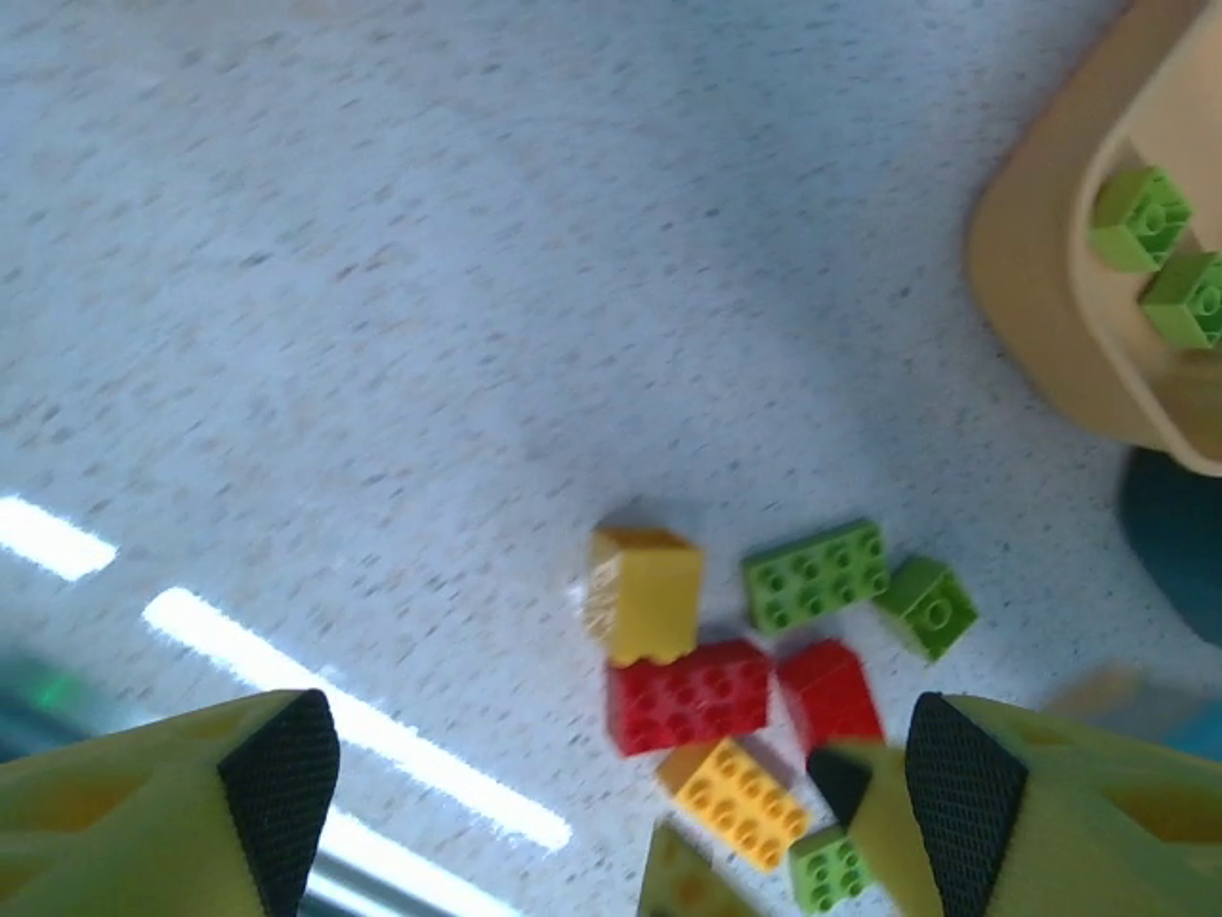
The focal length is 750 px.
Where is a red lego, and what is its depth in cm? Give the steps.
Position in the image: (711, 696)
Edges: (608, 711), (768, 681)
Apparent size = sqrt((768 - 608)^2 + (711 - 681)^2) = 163 px
Actual size ≈ 6.4 cm
Depth = focal length * actual size / apparent size = 750 * 6.4 / 163 = 29.4 cm
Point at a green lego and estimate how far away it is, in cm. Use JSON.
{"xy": [1138, 218], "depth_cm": 31.4}
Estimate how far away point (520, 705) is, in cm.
28.0
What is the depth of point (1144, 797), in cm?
6.8
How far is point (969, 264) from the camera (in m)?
0.308
